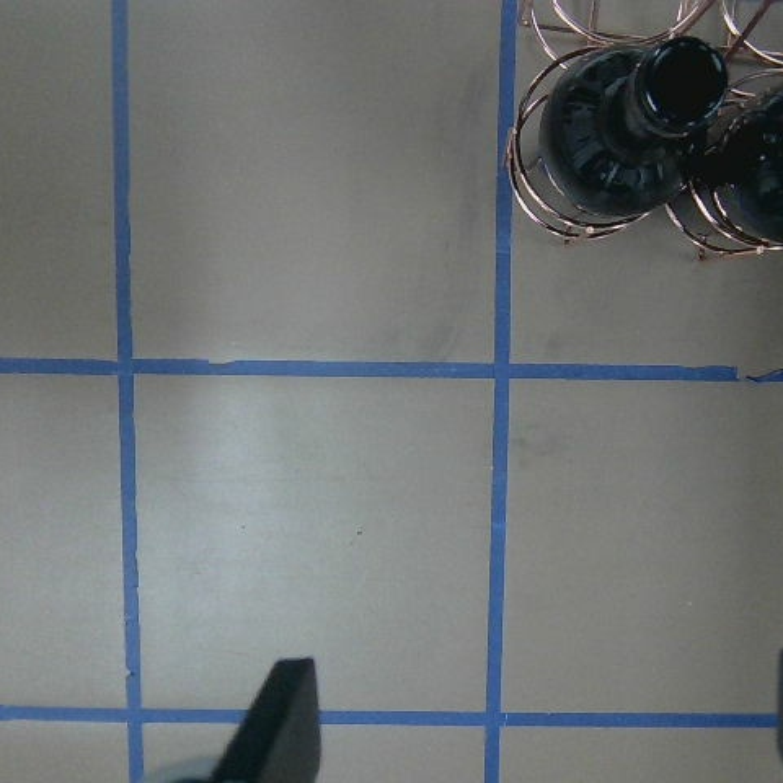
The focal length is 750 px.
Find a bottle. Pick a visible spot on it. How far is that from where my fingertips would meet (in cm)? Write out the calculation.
Where the fingertips would meet: at (543, 670), depth ≈ 16.0 cm
Bottle: at (672, 85), depth ≈ 23.0 cm
Forward = object depth - fingertip depth = 23.0 - 16.0 = 7.0 cm
Right of the fingertips ≈ 4.4 cm
Down from the fingertips ≈ -15.2 cm
Total distance = √(forward² + right² + down²) = √(7.0² + 4.4² + (-15.2)²) = 17.3 cm
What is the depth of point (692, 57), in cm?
22.7
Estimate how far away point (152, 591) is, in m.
0.50
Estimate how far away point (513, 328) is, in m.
0.49
